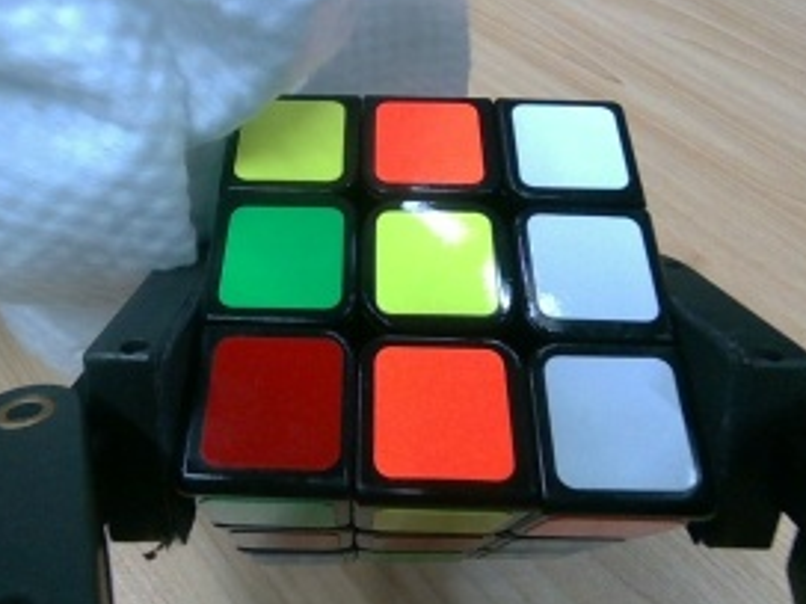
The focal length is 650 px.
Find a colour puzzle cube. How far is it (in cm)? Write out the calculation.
Pixel: (443, 401)
Edges: (205, 328), (671, 328)
Apparent size = 671 − 205 = 466 px
Real size ≈ 5.6 cm
Depth = focal length × real size / apparent size = 650 × 5.6 / 466 = 7.8 cm
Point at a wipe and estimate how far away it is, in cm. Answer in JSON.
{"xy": [128, 19], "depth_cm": 7.9}
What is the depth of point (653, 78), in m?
0.268
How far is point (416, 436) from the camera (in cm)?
7.0
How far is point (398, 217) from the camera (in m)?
0.084
